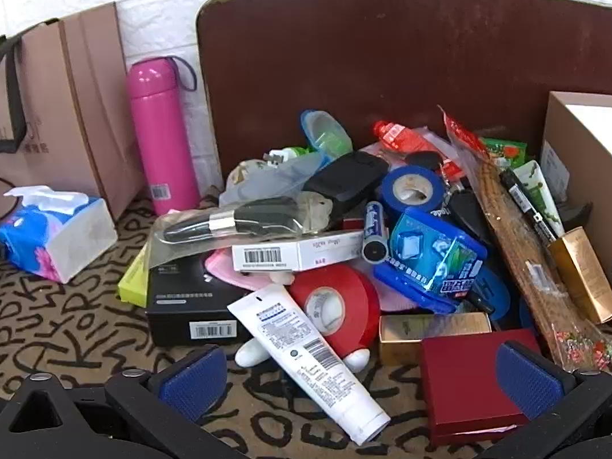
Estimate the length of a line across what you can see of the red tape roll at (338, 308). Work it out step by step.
Actual size ~ 5.1 cm
Edge pixels: (314, 323), (369, 281)
Size in the image = sqrt((369 - 314)**2 + (323 - 281)**2) = 69 px
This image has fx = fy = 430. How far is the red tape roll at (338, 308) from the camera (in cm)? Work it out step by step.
Depth = focal length * actual size / size in the image = 430 * 5.1 / 69 = 31.8 cm
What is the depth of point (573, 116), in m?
0.38
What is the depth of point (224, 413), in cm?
26.7
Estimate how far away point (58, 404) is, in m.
0.07
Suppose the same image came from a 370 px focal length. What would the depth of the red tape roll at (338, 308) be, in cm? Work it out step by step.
Depth = focal length * actual size / size in the image = 370 * 5.1 / 69 = 27.3 cm
